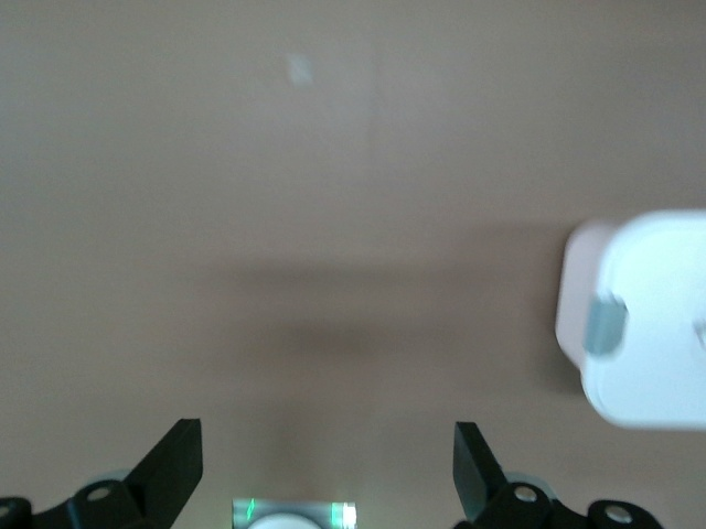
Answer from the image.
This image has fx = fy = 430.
Operator: how far do I still have to push forward to be even with the lid at (643, 374)
In inches, please.
Robot: Around 11.1 inches forward.
Operator: Tell me which way, left or right, the TCP should go for the lid at (643, 374).
Robot: Right, judging by the image.
